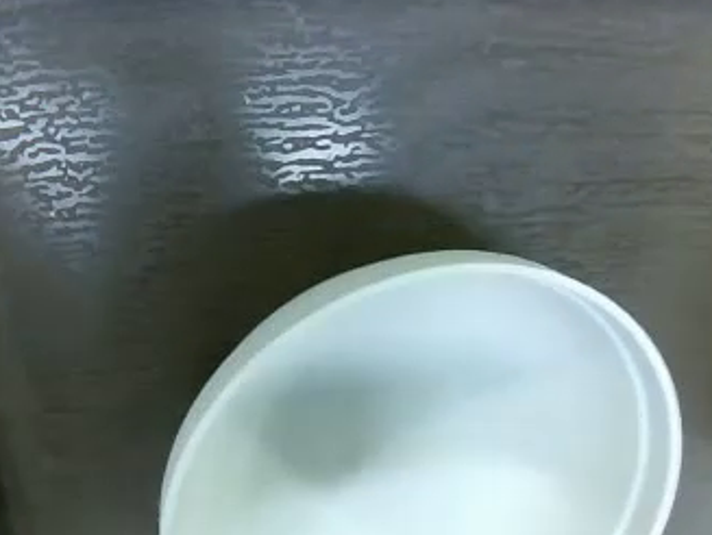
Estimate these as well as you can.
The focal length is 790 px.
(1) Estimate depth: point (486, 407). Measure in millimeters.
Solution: About 193 millimeters
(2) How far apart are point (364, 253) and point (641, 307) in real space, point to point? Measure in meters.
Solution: About 0.085 meters
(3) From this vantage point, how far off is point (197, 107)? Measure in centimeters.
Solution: About 17.0 centimeters
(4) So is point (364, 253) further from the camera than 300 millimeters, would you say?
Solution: No
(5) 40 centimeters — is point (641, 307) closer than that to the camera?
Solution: Yes
